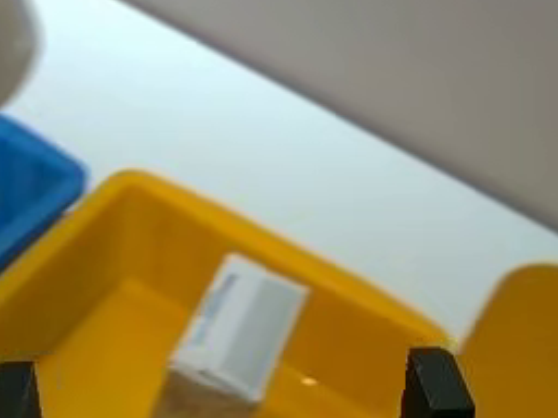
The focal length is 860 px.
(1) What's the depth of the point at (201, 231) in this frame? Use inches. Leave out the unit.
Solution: 15.8
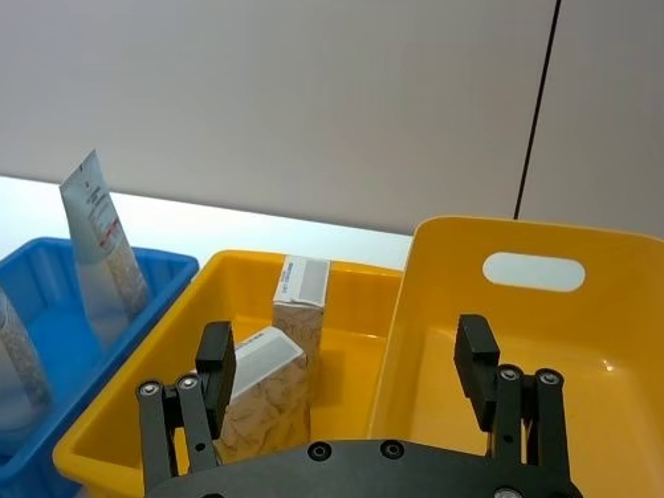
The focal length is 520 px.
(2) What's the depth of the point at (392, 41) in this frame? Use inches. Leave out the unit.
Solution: 21.2
